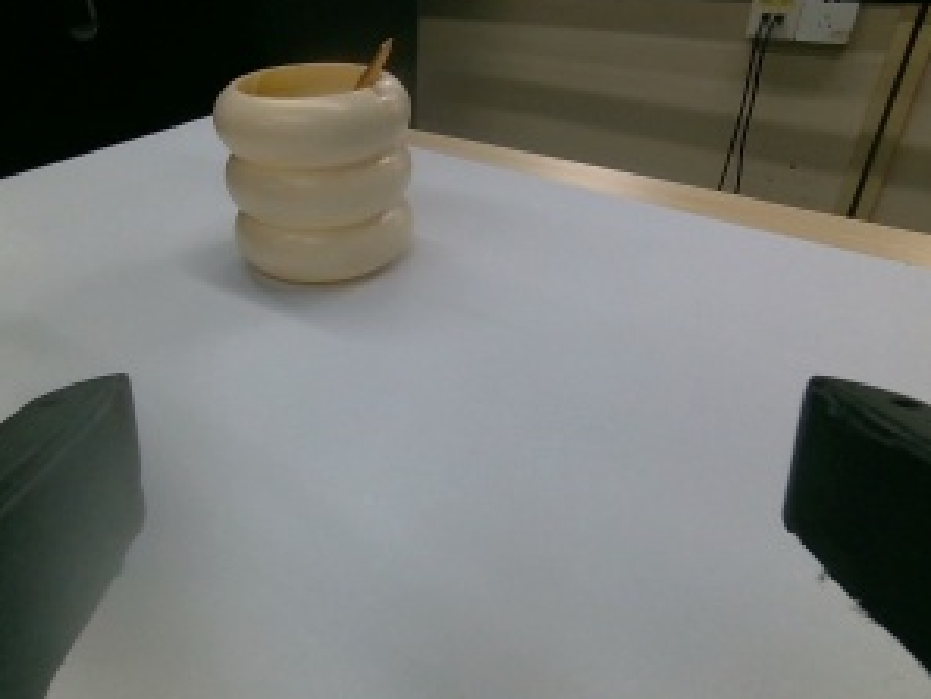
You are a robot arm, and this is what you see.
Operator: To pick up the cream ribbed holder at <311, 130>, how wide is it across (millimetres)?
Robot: Roughly 95 mm.
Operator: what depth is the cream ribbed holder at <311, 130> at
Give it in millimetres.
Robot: Roughly 319 mm.
